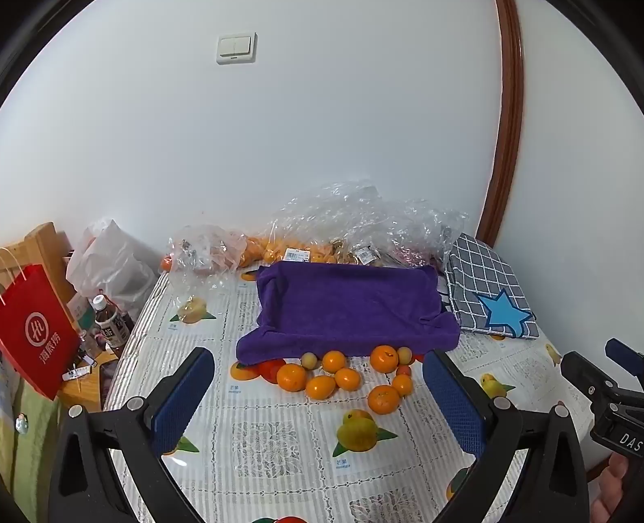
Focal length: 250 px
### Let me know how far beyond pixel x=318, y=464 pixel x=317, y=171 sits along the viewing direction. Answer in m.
approximately 0.384 m

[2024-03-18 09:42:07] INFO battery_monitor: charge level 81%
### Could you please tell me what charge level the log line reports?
The log line reports a charge level of 81%.

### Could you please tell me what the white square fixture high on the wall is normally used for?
Switching lights on and off

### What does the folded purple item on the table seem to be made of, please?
It seems to be made of soft fabric, much like a towel.

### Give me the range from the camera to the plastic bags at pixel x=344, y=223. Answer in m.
approximately 0.615 m

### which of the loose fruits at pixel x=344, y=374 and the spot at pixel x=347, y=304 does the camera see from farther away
the spot at pixel x=347, y=304

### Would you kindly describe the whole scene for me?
A table with a printed cover stands against a plain white wall, with a row of small fruits in front of a folded purple cloth. Clear plastic bags of fruit sit behind the cloth, and a red bag and a dark bottle are off to the left. Black robot arms or grippers reach in from the lower corners.

